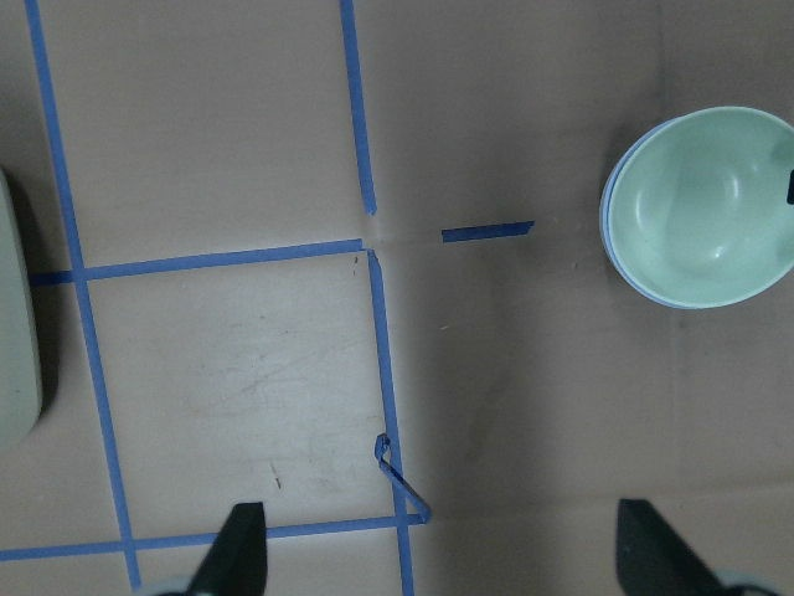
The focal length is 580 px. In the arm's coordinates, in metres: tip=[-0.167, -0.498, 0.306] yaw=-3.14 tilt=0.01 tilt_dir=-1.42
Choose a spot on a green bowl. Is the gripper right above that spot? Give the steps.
Green bowl: at (699, 198)
Going straight down, the gripper lands at: (419, 331)
Offset right in the picture ≈ 0.211 m
Offset up in the picture ≈ 0.102 m
Picture right, in the arm's axes = (cos(yaw), sin(yaw)) = (cos(-3.14), sin(-3.14)) = (-1.000, -0.002)
Picture up, in the arm's axes = (-sin(yaw), cos(yaw)) = (0.002, -1.000)
Move = offset right × picture right + offset up × picture up = 0.211 × (-1.000, -0.002) + 0.102 × (0.002, -1.000) = (-0.211, -0.102) m
Target = tip + move = (-0.167, -0.498) + (-0.211, -0.102) = (-0.378, -0.600) m
Length of the move = √((-0.211)² + (-0.102)²) = 0.234 m
Lined up (within 0.02 m)? 0.234 ≥ 0.02, so no
